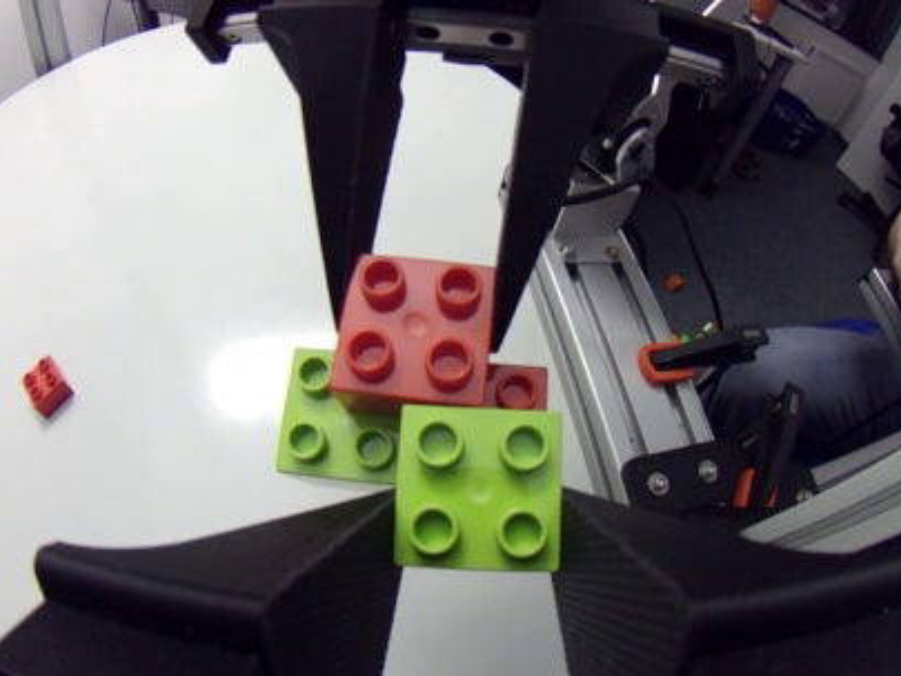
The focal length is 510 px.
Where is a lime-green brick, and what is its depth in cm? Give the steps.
Position in the image: (479, 454)
Edge pixels: (396, 485), (558, 492)
Apparent size = sqrt((558 - 396)^2 + (492 - 485)^2) = 162 px
True size: about 3.1 cm
Distance = focal length * true size / apparent size = 510 * 3.1 / 162 = 9.8 cm
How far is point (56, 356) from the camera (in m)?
0.292
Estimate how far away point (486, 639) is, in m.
0.259
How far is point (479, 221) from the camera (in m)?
0.429
